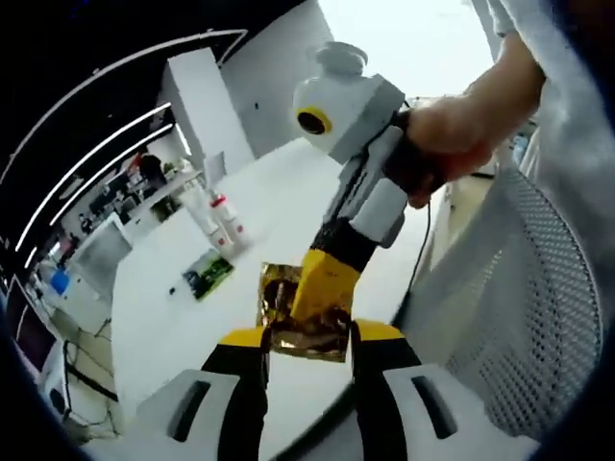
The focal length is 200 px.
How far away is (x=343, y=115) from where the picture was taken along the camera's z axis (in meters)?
0.117

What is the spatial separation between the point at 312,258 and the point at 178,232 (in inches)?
31.82

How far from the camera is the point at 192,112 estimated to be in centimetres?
208.1

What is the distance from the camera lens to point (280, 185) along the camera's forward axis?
741 mm

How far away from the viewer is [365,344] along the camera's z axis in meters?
0.081

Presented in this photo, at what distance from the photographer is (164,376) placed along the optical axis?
0.731 feet

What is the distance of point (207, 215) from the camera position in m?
0.413

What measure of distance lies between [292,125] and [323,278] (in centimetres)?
323.1

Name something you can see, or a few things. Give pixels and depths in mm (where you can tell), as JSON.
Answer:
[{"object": "green flat packet", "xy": [205, 276], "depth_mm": 419}, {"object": "crumpled gold foil sachet", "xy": [297, 326], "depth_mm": 110}, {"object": "red-capped bottle", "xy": [229, 216], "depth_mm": 430}, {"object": "grey mesh chair", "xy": [509, 298]}, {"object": "white table", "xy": [163, 317], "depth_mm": 346}, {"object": "white tube", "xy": [203, 205], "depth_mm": 412}]

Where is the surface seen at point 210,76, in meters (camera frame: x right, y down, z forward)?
(-1.458, -2.241, 2.059)

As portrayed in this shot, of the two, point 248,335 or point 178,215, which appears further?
point 178,215

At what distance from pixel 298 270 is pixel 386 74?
2526 mm

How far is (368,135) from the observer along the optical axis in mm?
128

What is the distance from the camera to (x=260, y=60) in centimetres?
227.3

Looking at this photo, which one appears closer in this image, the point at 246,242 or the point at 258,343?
the point at 258,343

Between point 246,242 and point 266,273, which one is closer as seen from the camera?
point 266,273

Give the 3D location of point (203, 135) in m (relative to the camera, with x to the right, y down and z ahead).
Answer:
(-1.484, -1.301, 2.305)

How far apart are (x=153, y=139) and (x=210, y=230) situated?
6.089 meters
